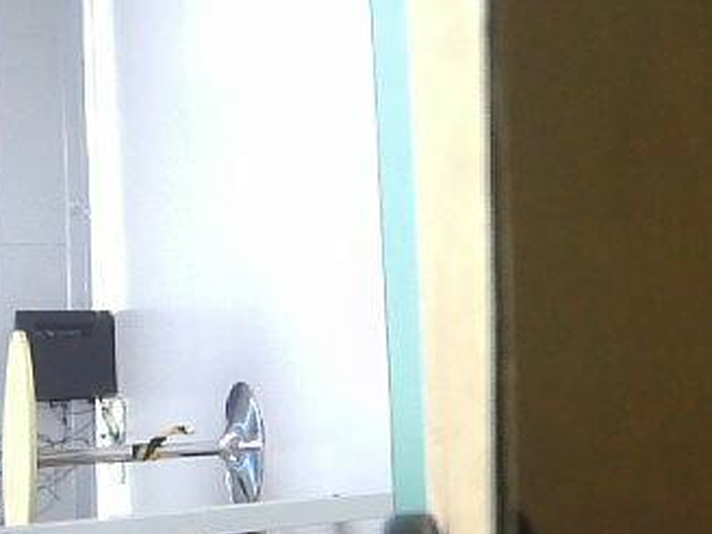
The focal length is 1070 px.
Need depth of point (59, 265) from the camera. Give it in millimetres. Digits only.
5367
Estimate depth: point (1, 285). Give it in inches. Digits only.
206.2
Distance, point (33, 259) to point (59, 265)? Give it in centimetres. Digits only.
12.0
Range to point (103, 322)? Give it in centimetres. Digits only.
529.1
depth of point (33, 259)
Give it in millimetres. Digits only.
5328
